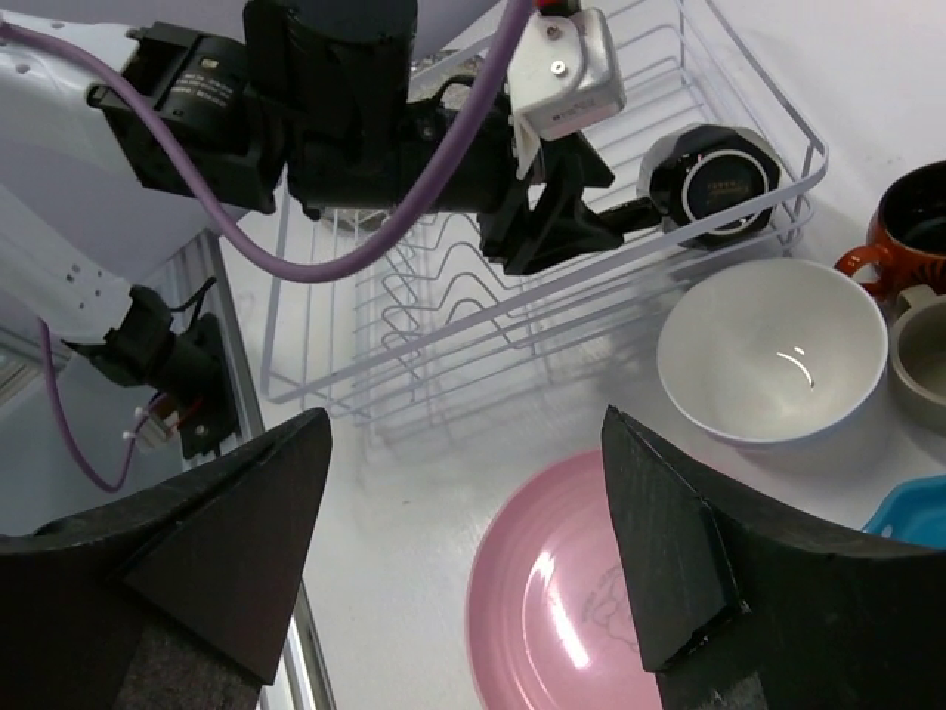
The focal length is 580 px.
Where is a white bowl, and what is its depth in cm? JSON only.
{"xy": [773, 346], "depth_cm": 36.6}
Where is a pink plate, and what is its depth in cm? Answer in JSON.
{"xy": [550, 627], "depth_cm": 36.4}
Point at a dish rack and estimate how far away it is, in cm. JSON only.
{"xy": [435, 311], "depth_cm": 55.4}
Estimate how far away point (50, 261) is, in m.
0.48
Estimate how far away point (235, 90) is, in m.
0.27
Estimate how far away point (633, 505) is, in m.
0.12
